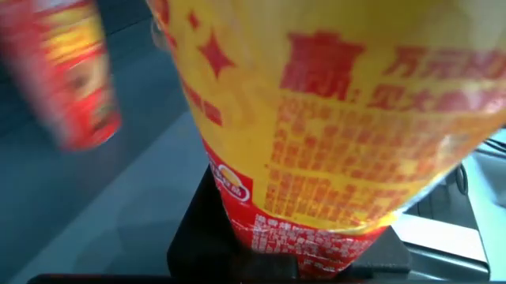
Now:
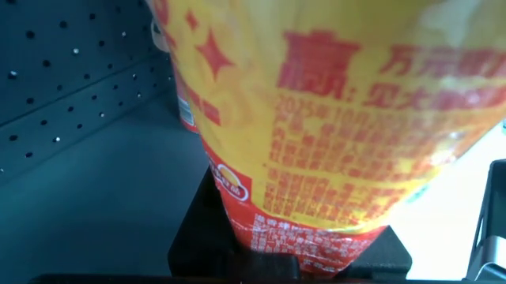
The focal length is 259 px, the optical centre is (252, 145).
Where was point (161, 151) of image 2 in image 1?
[17, 172]
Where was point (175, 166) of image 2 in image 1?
[32, 186]
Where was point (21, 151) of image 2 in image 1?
out of view
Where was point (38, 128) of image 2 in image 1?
out of view
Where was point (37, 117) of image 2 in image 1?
out of view
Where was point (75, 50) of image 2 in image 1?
out of view
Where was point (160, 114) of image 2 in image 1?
[22, 132]
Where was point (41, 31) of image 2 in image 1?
out of view
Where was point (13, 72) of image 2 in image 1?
out of view
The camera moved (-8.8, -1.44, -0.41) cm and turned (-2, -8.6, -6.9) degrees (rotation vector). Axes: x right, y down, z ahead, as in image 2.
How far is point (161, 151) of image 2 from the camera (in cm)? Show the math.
In image 1: (17, 172)
Lens distortion: small
With the camera's turn undone = (17, 172) rotated by (2, 8.6, 6.9) degrees = (79, 137)
Shift in x = 79 - 161 = -82 px
Pixels from centre = 79 - 252 = -173 px
Depth = (focal length * move right - pixels from centre * move ahead) / shift = (259 * (-8.8) - (-173) * (-0.41)) / (-82) = (-2279.2 - 70.93) / (-82) = -2350.13 / (-82) = 28.7 cm
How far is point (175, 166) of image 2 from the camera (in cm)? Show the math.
In image 1: (32, 186)
Lens distortion: small
With the camera's turn undone = (32, 186) rotated by (2, 8.6, 6.9) degrees = (90, 151)
Shift in x = 90 - 175 = -85 px
Pixels from centre = 90 - 252 = -162 px
Depth = (focal length * move right - pixels from centre * move ahead) / shift = (259 * (-8.8) - (-162) * (-0.41)) / (-85) = (-2279.2 - 66.42) / (-85) = -2345.62 / (-85) = 27.6 cm
